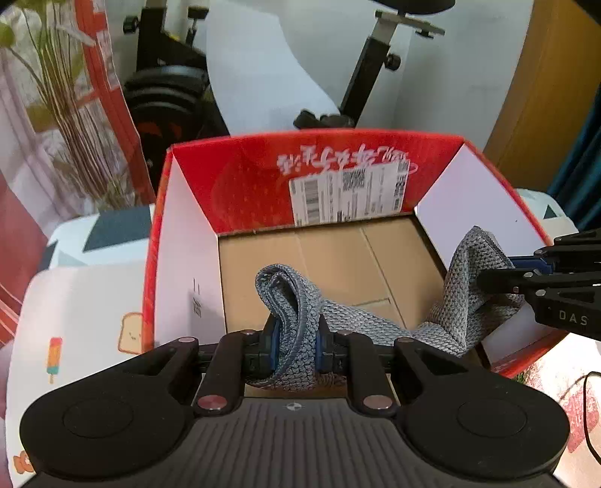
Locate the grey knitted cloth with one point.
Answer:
(361, 323)

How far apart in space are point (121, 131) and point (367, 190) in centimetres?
54.7

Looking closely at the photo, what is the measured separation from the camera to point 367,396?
0.204 ft

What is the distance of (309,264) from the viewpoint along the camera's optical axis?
294 millimetres

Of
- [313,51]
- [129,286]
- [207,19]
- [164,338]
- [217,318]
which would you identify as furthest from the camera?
[313,51]

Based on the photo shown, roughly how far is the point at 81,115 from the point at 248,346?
523mm

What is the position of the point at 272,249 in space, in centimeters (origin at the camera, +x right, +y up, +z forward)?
(-2.4, 0.5, 30.1)

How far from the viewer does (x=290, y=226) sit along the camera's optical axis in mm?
305

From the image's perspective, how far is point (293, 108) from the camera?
670 mm

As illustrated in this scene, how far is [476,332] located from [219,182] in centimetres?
25.8

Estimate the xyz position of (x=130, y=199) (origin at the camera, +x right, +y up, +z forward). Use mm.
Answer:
(-383, 127, 563)

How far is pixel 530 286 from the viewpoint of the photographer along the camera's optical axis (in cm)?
13.5

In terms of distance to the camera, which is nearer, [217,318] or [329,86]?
[217,318]

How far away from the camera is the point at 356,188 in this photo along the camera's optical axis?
11.09 inches

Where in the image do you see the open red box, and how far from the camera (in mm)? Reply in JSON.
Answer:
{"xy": [263, 176], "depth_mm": 250}

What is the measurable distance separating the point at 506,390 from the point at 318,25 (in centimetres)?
103.3

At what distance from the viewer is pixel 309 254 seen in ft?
0.988

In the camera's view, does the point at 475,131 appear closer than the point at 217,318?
No

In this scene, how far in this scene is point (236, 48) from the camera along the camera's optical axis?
0.573 m
